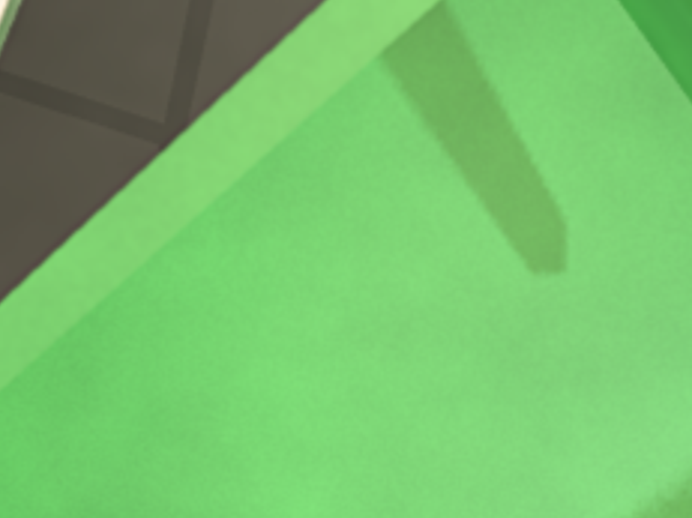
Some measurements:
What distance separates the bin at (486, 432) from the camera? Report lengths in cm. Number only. 16.6
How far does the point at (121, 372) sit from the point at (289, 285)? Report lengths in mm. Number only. 34
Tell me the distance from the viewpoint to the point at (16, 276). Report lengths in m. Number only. 0.171
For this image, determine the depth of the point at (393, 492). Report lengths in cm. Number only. 17.2
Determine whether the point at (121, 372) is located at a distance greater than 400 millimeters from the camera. No.
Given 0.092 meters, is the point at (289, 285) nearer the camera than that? No.
